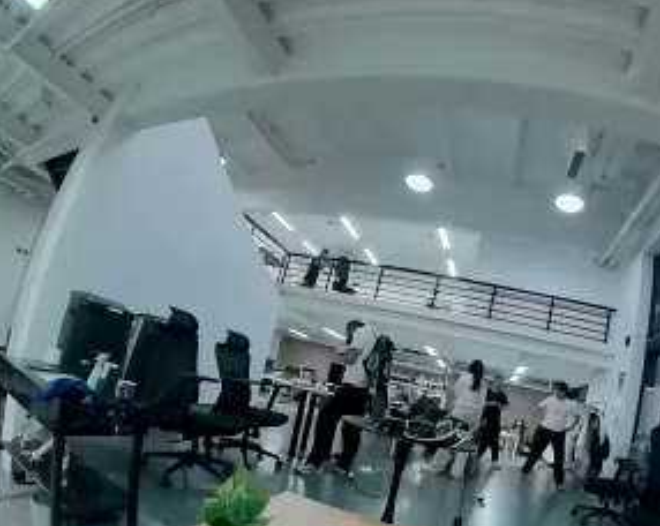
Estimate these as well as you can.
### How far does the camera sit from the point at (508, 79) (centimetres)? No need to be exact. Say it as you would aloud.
one hundred forty-seven centimetres

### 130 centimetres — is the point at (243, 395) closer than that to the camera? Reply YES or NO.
NO

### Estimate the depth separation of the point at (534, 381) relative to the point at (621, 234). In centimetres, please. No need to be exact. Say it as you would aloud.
seventy-six centimetres

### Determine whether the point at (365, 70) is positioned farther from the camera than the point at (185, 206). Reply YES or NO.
NO

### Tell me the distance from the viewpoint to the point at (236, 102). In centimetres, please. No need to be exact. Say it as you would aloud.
two hundred thirty-three centimetres

